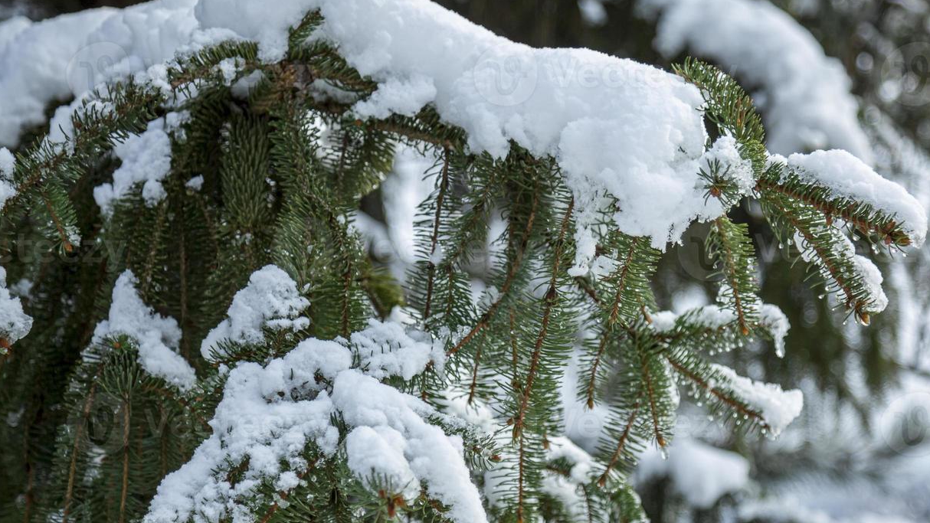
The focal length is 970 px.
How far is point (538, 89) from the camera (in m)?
0.668
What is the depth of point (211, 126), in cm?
74.0
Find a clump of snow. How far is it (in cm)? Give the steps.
Location: (301, 425)
Endpoints: (162, 482), (456, 438)
Size in the image = √((456 − 162)² + (482 − 438)²) = 297 px
Physical size ≈ 18.0 cm
Distance = focal length × physical size ÷ size in the image = 970 × 18.0 ÷ 297 = 58.8 cm
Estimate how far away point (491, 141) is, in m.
0.669
